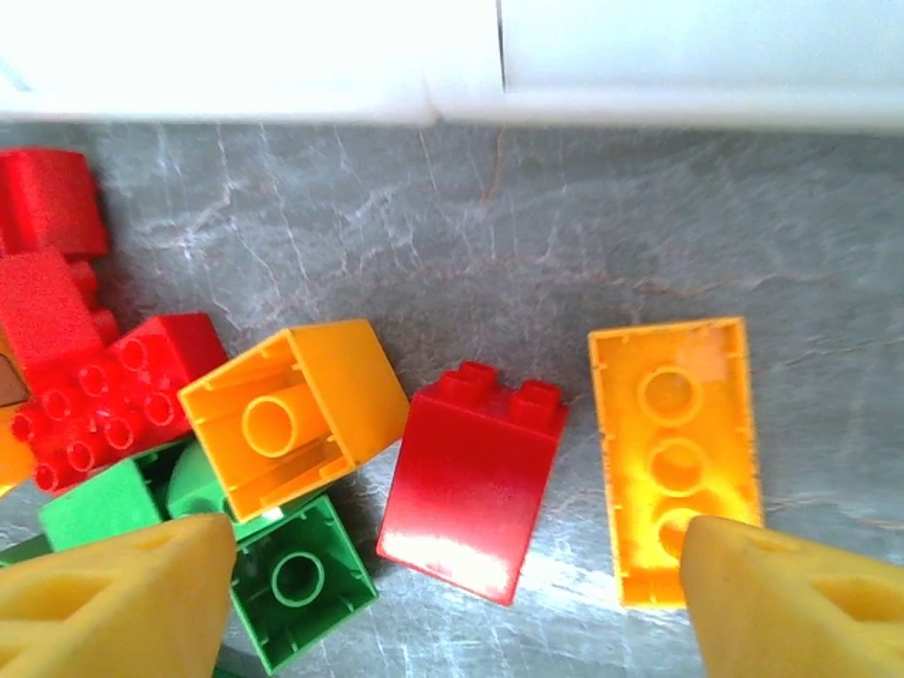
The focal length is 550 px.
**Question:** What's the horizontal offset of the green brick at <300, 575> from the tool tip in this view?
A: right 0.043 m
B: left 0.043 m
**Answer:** B

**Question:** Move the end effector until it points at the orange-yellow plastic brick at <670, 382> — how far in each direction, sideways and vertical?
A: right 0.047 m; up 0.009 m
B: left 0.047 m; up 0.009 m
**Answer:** A

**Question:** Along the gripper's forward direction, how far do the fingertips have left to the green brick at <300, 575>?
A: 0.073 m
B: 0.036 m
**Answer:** B

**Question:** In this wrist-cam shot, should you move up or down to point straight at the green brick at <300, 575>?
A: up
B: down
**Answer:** B

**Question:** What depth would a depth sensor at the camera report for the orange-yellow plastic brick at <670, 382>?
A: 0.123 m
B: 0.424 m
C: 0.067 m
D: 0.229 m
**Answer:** A

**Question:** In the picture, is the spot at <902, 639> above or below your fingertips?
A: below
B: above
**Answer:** A

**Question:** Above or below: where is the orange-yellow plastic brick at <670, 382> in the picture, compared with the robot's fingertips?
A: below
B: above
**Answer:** B

